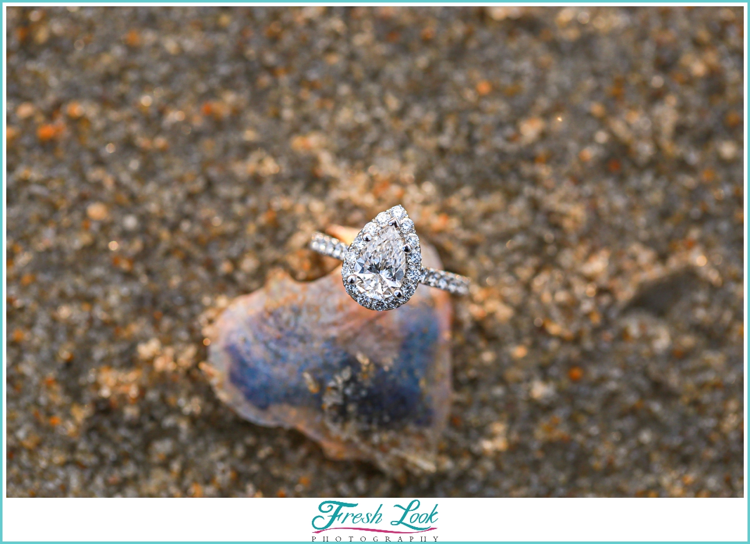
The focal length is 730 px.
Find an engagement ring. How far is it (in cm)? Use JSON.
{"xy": [386, 262], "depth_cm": 8.5}
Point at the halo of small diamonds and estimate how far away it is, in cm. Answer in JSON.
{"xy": [390, 237], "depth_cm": 8.5}
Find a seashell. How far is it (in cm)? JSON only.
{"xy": [340, 366], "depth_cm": 9.5}
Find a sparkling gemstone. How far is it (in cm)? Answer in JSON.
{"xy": [381, 265], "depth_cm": 8.5}
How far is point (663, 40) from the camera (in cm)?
10.7
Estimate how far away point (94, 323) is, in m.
0.100
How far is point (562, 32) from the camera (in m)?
0.107
